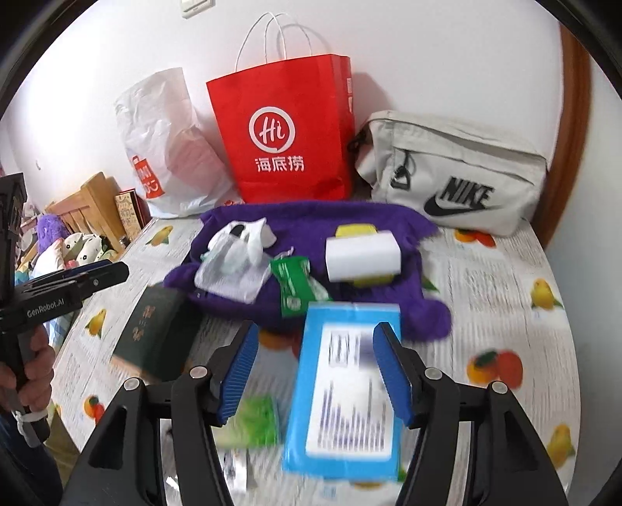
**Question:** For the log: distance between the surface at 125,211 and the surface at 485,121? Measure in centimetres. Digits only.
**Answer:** 115.9

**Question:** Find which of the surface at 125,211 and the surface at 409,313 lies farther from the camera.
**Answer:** surface at 125,211

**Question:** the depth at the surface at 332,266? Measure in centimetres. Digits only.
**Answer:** 25.4

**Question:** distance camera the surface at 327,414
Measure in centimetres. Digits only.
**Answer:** 15.5

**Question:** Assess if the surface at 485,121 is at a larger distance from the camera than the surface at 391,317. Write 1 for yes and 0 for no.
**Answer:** 1

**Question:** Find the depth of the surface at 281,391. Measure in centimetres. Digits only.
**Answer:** 22.5

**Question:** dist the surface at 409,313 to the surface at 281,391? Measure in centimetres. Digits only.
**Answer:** 15.7

